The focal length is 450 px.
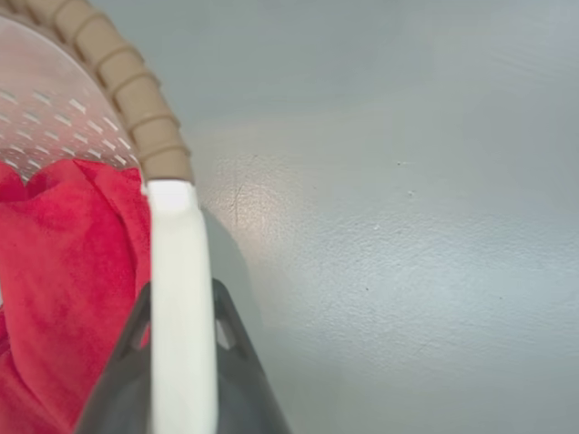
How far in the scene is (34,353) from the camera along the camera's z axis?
4.84 inches

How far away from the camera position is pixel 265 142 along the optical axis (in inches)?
10.17

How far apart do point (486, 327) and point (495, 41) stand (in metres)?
0.147

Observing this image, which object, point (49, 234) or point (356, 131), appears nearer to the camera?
point (49, 234)

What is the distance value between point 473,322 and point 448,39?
14.8cm

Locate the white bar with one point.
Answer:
[179, 265]

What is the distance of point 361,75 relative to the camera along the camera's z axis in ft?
0.868

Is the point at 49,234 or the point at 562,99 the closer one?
the point at 49,234

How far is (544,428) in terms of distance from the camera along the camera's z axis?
0.731ft

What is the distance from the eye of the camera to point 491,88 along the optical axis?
0.262 meters

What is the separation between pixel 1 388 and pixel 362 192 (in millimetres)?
195

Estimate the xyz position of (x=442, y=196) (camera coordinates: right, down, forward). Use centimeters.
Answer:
(7.7, -0.9, 25.2)

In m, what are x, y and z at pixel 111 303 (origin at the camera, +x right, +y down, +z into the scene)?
(-0.056, 0.027, 0.133)

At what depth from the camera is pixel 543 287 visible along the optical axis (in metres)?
0.242

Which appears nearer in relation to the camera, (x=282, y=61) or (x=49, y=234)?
(x=49, y=234)

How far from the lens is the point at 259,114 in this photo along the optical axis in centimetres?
26.1

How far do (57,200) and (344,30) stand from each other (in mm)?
189

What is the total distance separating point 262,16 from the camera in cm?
27.1
